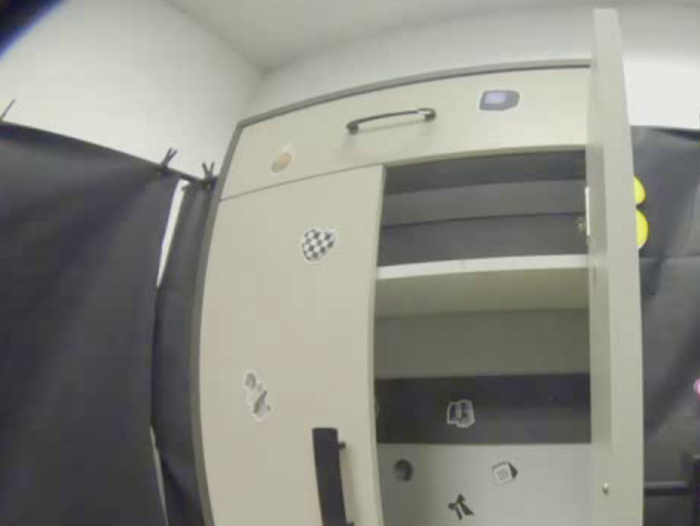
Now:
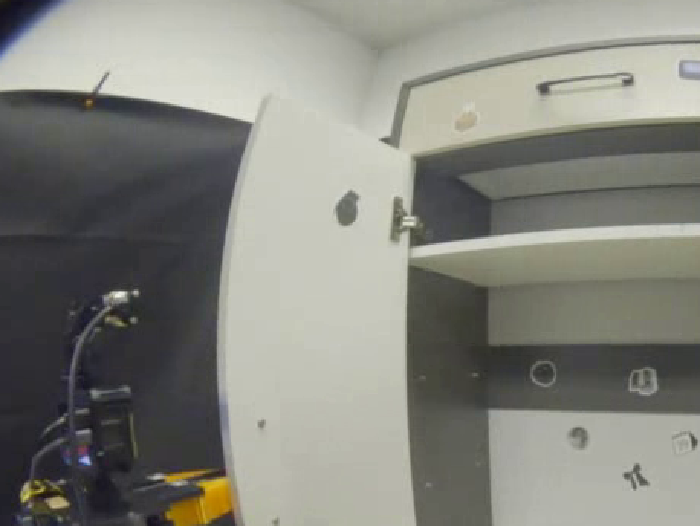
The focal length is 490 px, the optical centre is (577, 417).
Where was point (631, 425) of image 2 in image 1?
[452, 457]
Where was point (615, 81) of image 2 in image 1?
[417, 117]
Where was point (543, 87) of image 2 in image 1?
[352, 126]
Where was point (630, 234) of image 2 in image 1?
[406, 272]
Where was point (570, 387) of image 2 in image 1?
[393, 421]
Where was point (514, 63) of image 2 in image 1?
[336, 100]
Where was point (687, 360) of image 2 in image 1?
[502, 391]
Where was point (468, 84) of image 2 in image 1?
[291, 124]
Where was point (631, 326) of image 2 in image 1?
[447, 358]
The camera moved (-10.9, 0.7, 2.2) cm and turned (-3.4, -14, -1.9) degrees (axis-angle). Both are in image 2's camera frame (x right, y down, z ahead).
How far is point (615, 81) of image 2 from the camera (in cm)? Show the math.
In image 1: (417, 117)
Lens distortion: too large to triangulate
Estimated depth ≈ 46.3 cm
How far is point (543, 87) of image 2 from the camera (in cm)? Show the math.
In image 1: (352, 126)
Lens distortion: too large to triangulate
Estimated depth ≈ 47.7 cm
